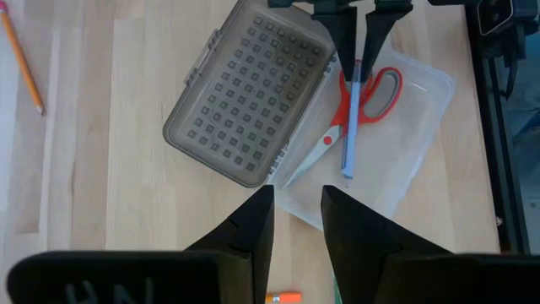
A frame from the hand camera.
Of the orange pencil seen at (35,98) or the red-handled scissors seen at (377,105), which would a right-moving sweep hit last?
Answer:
The red-handled scissors
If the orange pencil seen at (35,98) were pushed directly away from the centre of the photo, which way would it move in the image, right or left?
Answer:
Left
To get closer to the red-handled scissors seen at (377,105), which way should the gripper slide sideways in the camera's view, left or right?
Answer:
Right
